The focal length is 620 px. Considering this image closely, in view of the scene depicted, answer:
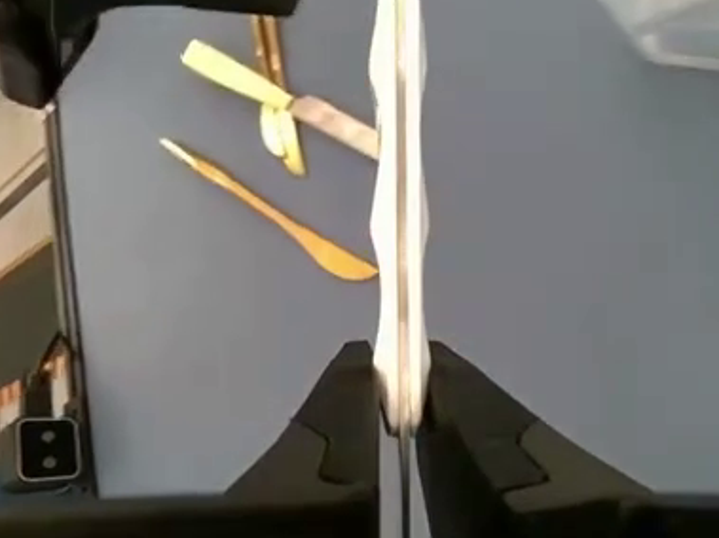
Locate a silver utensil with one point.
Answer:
(393, 165)

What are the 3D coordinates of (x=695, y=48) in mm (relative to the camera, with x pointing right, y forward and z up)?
(139, 262, 92)

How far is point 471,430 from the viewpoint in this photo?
7.3 cm

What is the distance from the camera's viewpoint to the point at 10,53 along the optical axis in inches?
8.43

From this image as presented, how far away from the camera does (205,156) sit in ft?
1.43

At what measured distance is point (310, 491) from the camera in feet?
0.19

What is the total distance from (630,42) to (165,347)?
0.33 meters

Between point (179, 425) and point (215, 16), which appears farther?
point (215, 16)

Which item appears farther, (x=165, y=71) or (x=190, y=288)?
(x=165, y=71)

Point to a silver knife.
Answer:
[338, 125]

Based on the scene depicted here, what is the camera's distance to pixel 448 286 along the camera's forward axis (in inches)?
12.33

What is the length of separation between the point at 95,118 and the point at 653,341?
471mm

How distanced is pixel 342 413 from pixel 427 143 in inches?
10.85

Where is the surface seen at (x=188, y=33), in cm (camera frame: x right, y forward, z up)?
(-13.3, 47.4, 18.3)

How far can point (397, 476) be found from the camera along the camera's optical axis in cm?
30.8

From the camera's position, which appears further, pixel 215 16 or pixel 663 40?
pixel 215 16

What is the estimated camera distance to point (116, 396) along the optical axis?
44.2 cm

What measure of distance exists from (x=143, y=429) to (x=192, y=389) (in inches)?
2.18

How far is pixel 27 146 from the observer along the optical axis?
7.789ft
